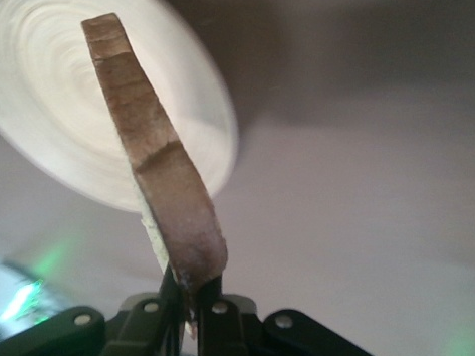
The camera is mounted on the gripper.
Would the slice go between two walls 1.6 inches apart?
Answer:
Yes
